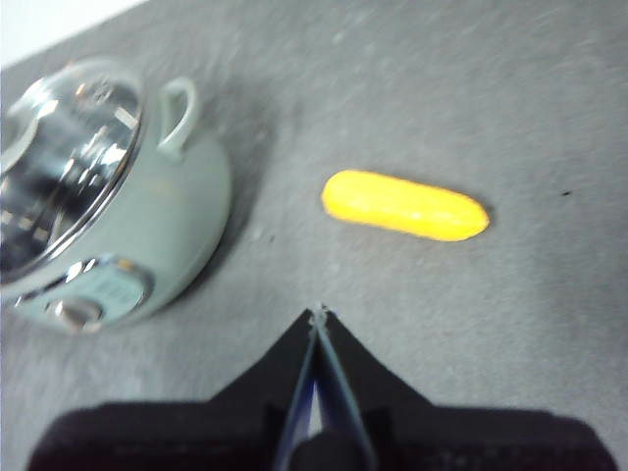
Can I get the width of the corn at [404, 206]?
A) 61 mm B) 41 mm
B
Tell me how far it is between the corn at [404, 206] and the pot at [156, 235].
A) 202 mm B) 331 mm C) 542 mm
A
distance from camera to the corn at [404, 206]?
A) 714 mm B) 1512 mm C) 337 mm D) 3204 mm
C
